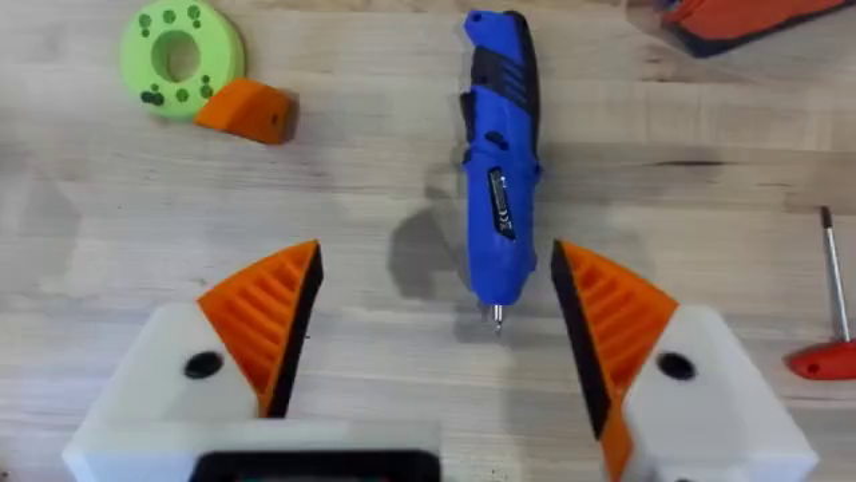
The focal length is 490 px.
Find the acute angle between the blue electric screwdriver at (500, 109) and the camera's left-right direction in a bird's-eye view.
89°

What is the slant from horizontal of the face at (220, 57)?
0°

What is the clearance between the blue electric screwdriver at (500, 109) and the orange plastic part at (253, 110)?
12.6 cm

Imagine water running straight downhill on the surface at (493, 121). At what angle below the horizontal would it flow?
13°

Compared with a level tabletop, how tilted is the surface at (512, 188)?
18°

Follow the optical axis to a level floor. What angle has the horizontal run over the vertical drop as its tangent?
7°

